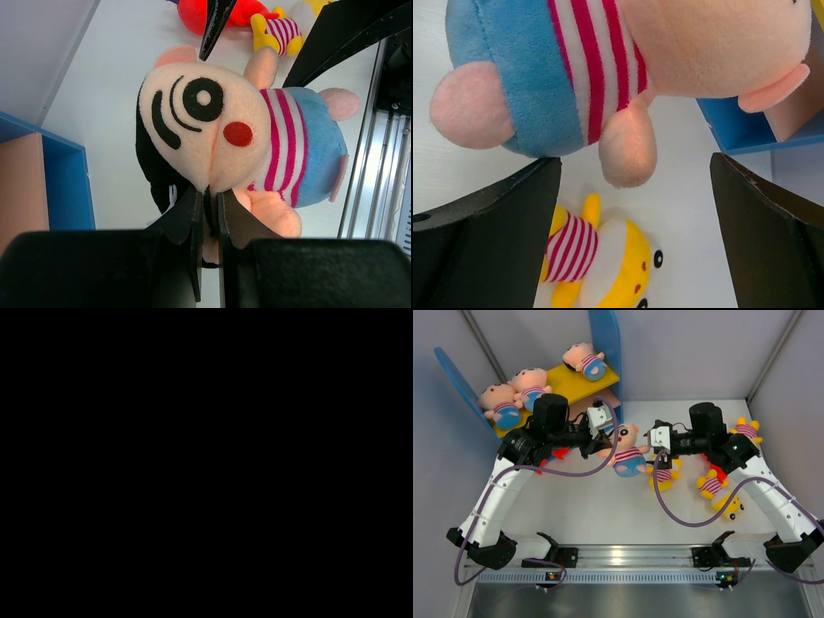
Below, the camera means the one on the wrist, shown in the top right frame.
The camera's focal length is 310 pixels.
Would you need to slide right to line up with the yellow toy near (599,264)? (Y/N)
N

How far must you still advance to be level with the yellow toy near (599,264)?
~1.1 in

